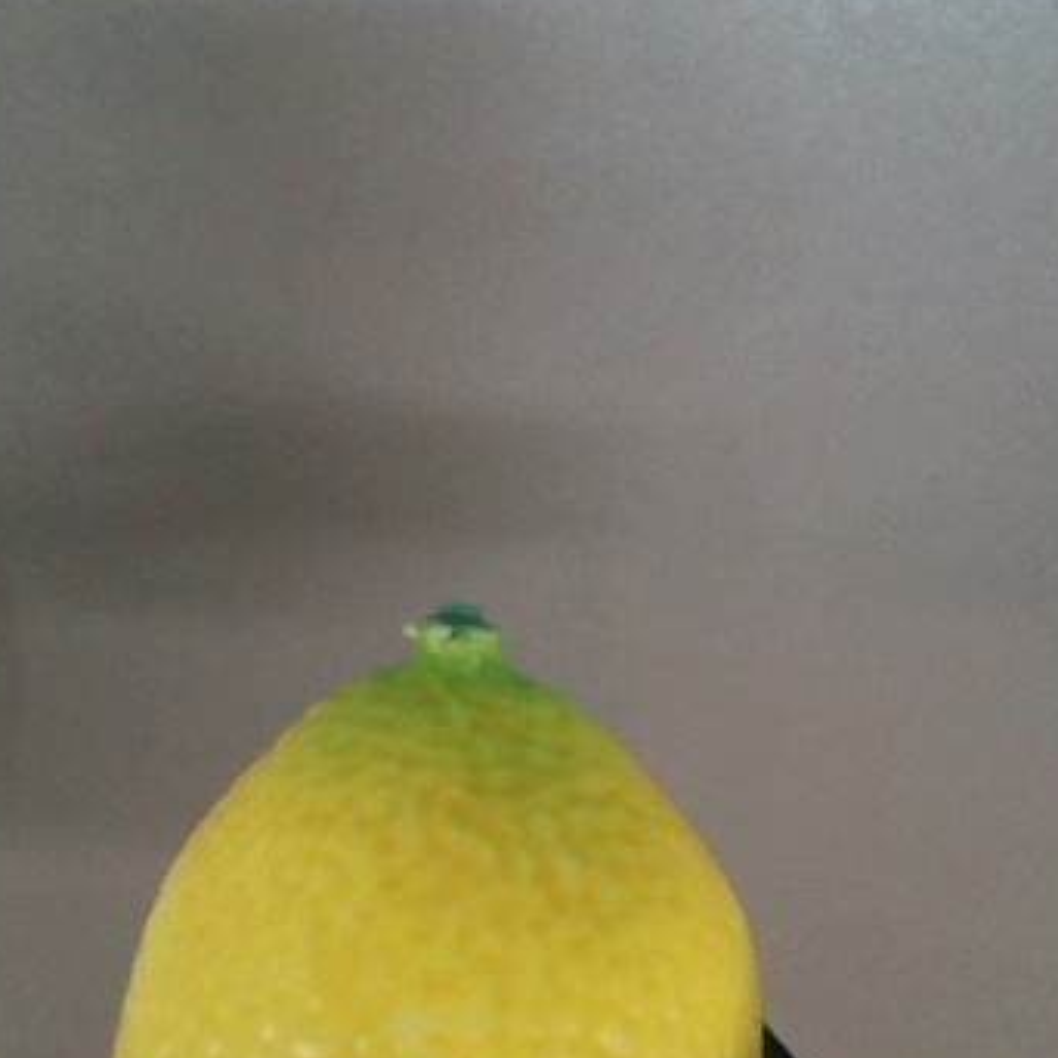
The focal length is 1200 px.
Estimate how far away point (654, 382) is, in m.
0.33
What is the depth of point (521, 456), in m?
0.34
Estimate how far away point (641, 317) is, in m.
0.32
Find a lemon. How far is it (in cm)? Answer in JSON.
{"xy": [437, 1050], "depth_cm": 8.6}
